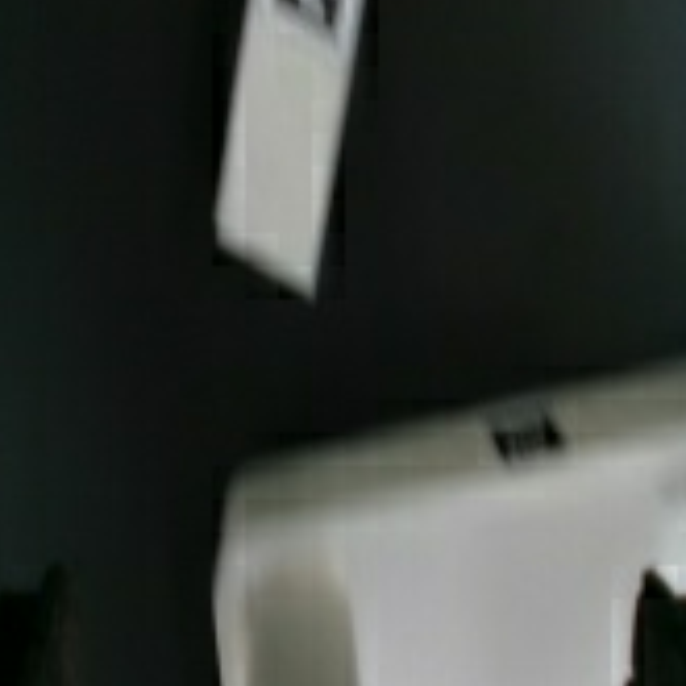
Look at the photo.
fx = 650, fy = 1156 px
I want to know how far pixel (168, 683) is from the camera. Give it in metres. Roughly is fine. Leave out the unit.
=> 0.26
How distant is pixel (168, 683) from pixel (197, 613)? Give it in metres. Roughly is fine. Leave out the unit.
=> 0.02
Pixel (197, 613) is how far from the camera? Give it in metres. Roughly is fine. Leave out the unit.
=> 0.25
Give me the depth of pixel (459, 372). Give it in metres. Roughly is fine. Leave out the unit.
=> 0.24
Please determine how far apart pixel (334, 446) and pixel (459, 372) are. Give it in metres. Roughly is fine. Leave out the unit.
=> 0.05
What's the distance from my viewpoint to pixel (334, 446)? Give it in metres. Roughly is fine. Leave out the unit.
=> 0.25
